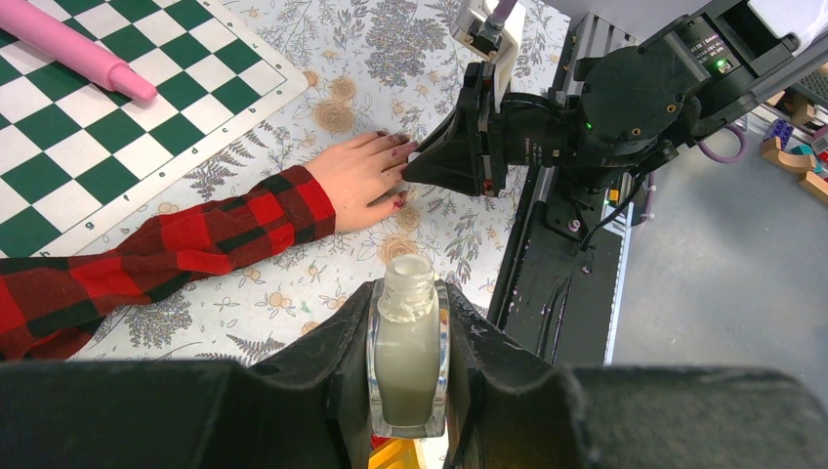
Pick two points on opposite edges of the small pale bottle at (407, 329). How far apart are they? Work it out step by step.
Physical size ≈ 4.7 cm
Edge pixels: (407, 255), (407, 437)
Apparent size = 437 - 255 = 182 px
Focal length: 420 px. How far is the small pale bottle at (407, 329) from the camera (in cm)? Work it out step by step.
Distance = focal length * physical size / apparent size = 420 * 4.7 / 182 = 10.8 cm
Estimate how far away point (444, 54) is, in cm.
55.2
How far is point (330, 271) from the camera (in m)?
0.41
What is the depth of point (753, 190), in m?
0.63
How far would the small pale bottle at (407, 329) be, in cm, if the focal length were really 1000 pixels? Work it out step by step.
Distance = focal length * physical size / apparent size = 1000 * 4.7 / 182 = 25.8 cm
